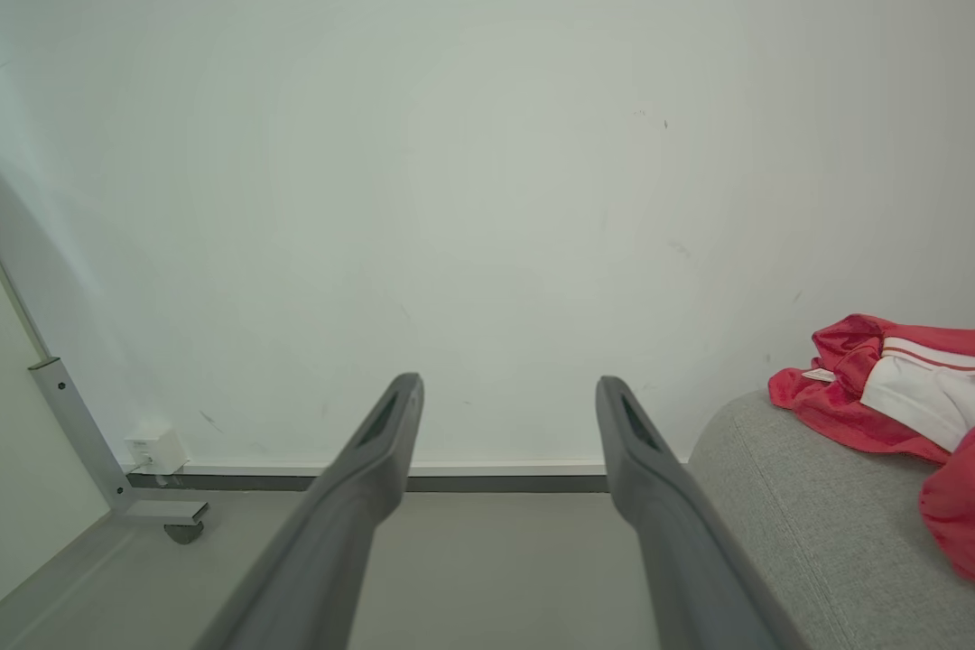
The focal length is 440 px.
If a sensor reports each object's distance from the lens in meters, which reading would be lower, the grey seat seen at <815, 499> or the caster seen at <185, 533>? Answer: the grey seat
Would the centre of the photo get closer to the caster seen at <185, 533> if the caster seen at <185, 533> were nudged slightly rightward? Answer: yes
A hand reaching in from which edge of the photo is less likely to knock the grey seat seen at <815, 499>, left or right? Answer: left
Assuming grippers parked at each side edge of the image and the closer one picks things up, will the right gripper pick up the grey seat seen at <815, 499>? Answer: yes
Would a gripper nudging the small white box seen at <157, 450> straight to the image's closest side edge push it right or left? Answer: left
